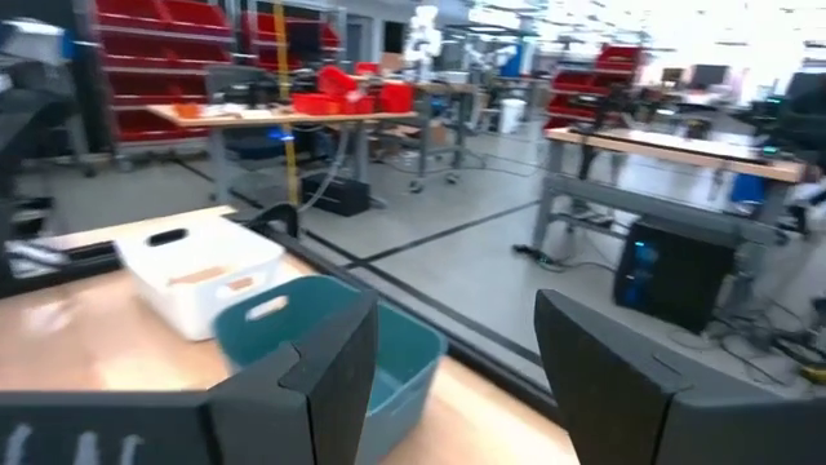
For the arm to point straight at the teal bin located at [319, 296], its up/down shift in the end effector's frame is 180 mm down.
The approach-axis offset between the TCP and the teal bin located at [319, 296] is 329 mm.
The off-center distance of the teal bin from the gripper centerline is 122 mm to the left.
